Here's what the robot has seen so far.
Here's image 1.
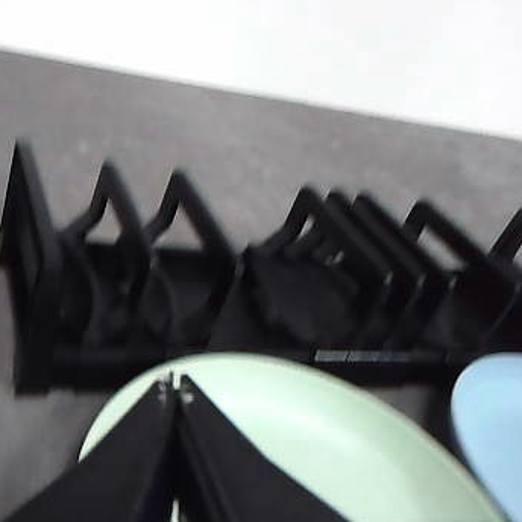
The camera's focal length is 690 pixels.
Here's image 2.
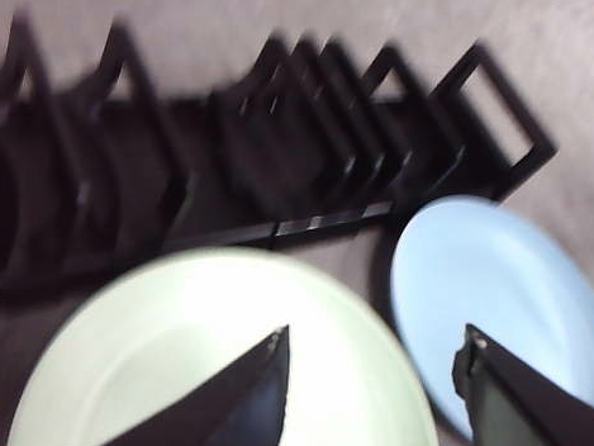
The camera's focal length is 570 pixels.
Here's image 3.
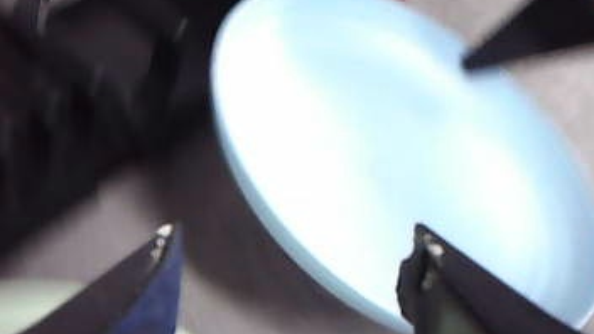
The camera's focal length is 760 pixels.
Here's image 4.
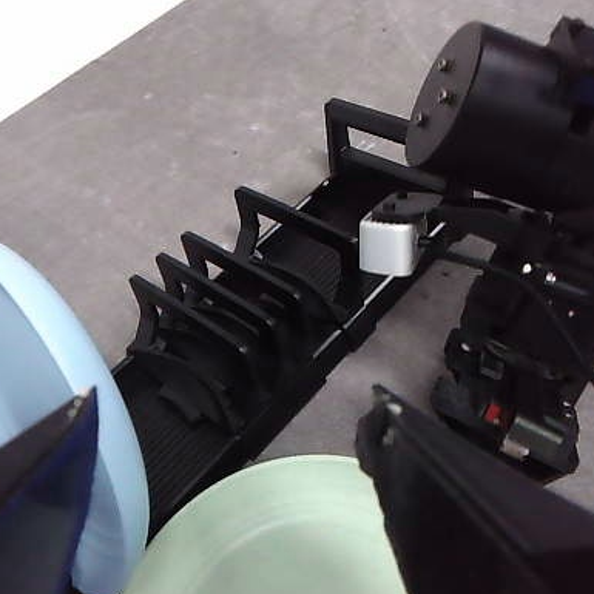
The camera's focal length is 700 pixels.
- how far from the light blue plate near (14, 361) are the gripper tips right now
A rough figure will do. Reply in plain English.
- The light blue plate near (14, 361) lies roughly 28 cm from the fingertips.
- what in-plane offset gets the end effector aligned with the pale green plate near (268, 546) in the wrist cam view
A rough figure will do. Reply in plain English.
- The end effector points straight at the pale green plate near (268, 546) after shifting 2 cm right and 20 cm down.
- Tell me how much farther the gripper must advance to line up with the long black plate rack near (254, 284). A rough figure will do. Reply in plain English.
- Measured along the approach axis, the fingertips are short of the long black plate rack near (254, 284) by 28 cm.
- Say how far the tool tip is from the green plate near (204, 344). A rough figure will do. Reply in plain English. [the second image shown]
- The separation between the fingertips and the green plate near (204, 344) measures 21 cm.
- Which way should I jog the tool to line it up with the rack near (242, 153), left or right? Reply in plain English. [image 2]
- To line up with the rack near (242, 153), the gripper must shift left.
